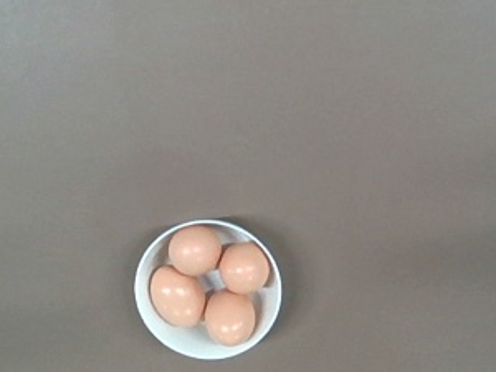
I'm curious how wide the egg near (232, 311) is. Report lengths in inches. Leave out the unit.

1.6

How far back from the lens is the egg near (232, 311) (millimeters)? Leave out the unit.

515

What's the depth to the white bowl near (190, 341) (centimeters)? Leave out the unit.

53.2

